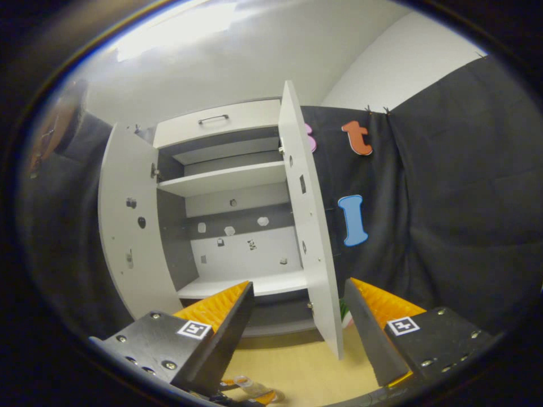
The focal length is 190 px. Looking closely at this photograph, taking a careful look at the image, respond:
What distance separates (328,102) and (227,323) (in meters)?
2.65

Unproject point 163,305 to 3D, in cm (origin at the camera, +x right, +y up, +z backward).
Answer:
(-32.6, -32.1, -37.3)

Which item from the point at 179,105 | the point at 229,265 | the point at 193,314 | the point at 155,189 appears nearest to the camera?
the point at 193,314

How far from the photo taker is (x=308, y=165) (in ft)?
1.02

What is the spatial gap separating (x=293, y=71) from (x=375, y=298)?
2369 millimetres

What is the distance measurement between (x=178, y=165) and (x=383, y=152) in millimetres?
1199

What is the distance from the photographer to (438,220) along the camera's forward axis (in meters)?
0.71

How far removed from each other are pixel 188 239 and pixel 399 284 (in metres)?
1.29

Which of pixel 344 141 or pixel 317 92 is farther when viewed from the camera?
pixel 317 92

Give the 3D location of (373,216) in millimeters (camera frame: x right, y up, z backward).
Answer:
(587, -87, -934)

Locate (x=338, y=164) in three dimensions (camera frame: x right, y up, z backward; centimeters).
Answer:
(37.6, 25.8, -96.1)

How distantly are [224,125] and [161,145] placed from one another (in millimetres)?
254

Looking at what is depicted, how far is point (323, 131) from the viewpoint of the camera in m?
0.98

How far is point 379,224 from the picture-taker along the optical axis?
92.1cm

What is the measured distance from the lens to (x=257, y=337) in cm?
59.3

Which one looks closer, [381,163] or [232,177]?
[232,177]

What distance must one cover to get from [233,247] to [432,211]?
1.14 m

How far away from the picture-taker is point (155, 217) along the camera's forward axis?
0.50m

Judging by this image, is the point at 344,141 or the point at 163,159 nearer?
the point at 163,159

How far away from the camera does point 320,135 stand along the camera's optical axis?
980mm

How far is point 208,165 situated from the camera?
0.84 m

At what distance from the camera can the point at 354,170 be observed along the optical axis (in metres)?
0.97

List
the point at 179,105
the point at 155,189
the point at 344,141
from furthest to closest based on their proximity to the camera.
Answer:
the point at 179,105 → the point at 344,141 → the point at 155,189
